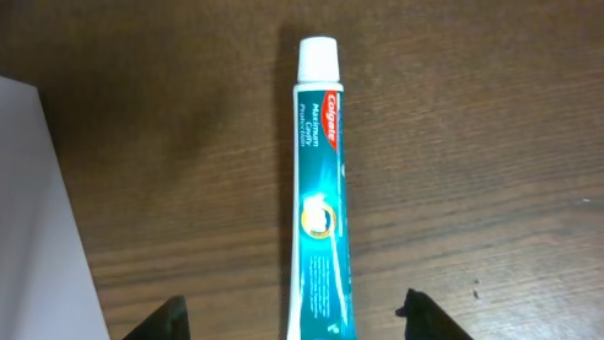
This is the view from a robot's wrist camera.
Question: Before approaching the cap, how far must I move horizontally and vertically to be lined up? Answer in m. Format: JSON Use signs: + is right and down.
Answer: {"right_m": 0.015, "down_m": -0.044}

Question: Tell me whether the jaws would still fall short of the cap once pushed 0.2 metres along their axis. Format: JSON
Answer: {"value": false}

